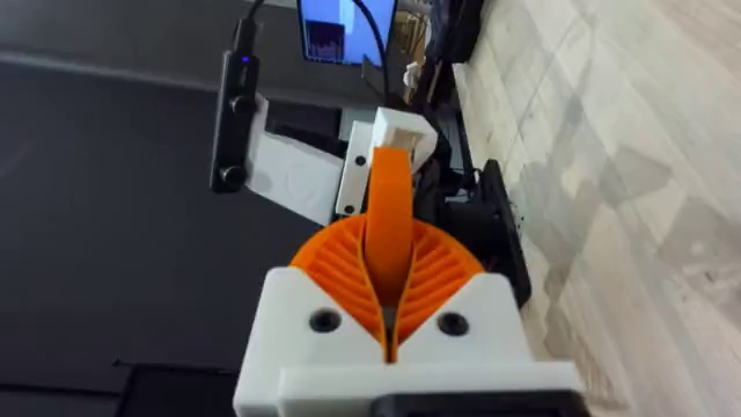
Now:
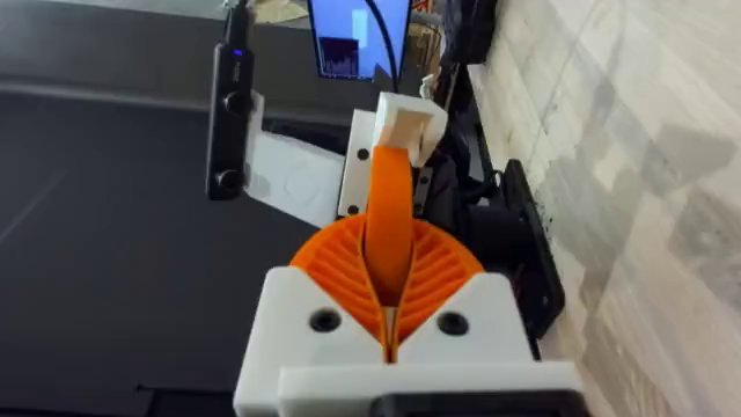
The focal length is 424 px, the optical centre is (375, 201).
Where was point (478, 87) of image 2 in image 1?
[462, 86]
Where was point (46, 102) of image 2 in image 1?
[16, 71]
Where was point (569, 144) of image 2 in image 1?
[541, 151]
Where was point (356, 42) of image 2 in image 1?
[342, 27]
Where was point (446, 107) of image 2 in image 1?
[429, 95]
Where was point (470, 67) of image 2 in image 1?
[455, 66]
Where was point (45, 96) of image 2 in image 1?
[15, 65]
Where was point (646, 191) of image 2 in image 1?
[602, 201]
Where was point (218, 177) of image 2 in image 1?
[223, 173]
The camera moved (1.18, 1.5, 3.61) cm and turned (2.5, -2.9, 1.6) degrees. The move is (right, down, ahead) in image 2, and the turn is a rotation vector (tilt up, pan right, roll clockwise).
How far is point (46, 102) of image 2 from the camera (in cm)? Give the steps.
In image 1: (16, 71)
Lens distortion: small
With the camera's turn undone = (16, 71) rotated by (-2.5, 2.9, -1.6) degrees = (52, 105)
Parallax in x = 52 − 46 = 6 px, too small to triangulate
Depth ≈ 301.2 cm
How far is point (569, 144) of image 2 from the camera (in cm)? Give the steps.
In image 1: (541, 151)
Lens distortion: small
With the camera's turn undone = (541, 151) rotated by (-2.5, 2.9, -1.6) degrees = (564, 164)
Parallax in y = 164 − 144 = 20 px
Pixels from centre = 164 − 201 = -37 px
Depth = (focal length × move down − pixels from centre × move ahead) ÷ parallax = (424 × 1.5 − (-37) × 3.61) ÷ 20 = (636 − (-133.57)) ÷ 20 = 769.57 ÷ 20 = 38.5 cm
